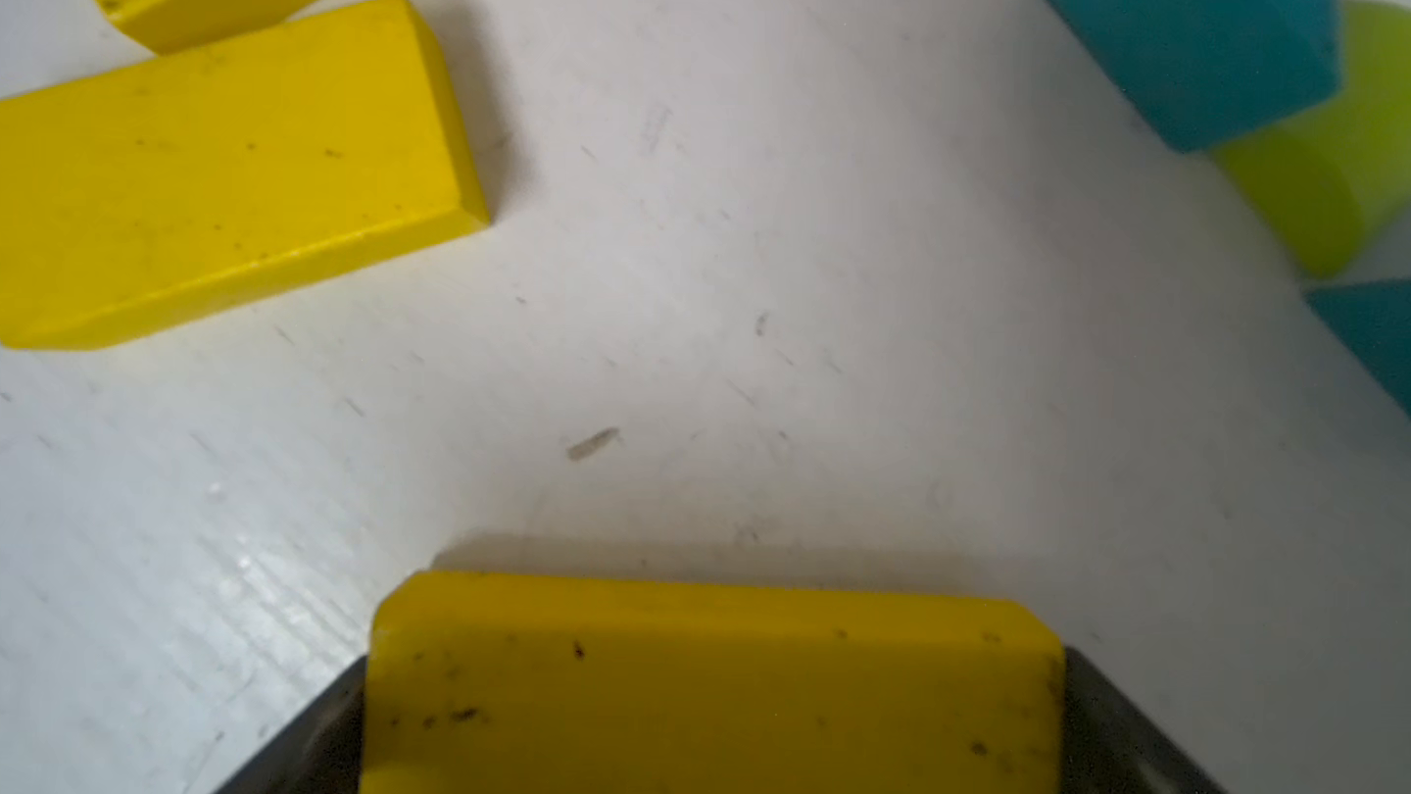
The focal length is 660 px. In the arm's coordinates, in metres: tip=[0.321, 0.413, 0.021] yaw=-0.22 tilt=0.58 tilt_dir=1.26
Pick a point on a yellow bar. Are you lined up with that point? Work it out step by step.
Yellow bar: pixel (709, 736)
Where the gripper would land: (720, 688)
Gap right in the image ≈ -0.003 m
Gap up in the image ≈ 0.002 m
Image right, in the arm's axes = (cos(yaw), sin(yaw)) = (cos(-0.22), sin(-0.22)) = (0.976, -0.218)
Image up, in the arm's axes = (-sin(yaw), cos(yaw)) = (0.218, 0.976)
Move = gap right * image right + gap up * image up = -0.003 * (0.976, -0.218) + 0.002 * (0.218, 0.976) = (-0.002, 0.003) m
Target = tip + move = (0.321, 0.413) + (-0.002, 0.003) = (0.319, 0.416) m
Length of the move = sqrt((-0.002)^2 + 0.003^2) = 0.004 m
Lined up (within 0.02 m)? 0.004 < 0.02, so yes
